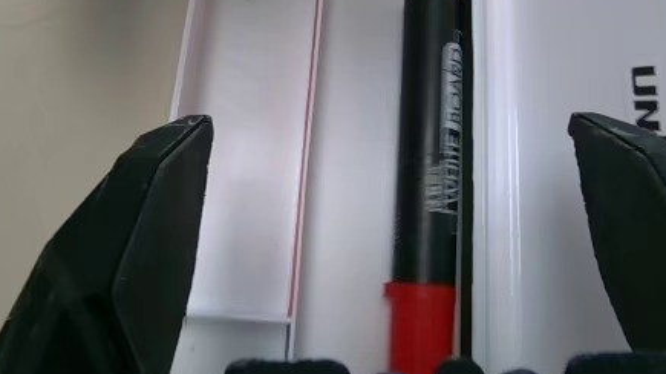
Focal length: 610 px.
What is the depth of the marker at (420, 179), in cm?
16.5
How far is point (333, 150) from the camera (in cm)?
17.4
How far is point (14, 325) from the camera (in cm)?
6.9
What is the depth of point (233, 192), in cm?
16.7
